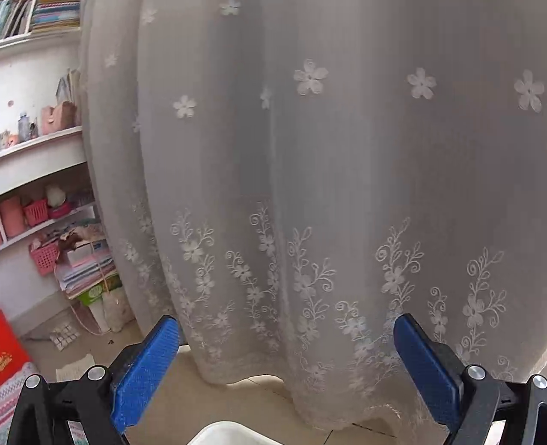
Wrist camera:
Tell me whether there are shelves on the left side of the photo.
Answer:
Yes, there are white shelves holding various items on the left side.
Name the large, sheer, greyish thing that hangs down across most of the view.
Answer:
It is a curtain.
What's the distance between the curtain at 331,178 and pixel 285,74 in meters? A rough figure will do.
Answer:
about 0.12 meters
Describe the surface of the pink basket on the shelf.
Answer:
The pink basket has a perforated, grid-like surface with small holes.
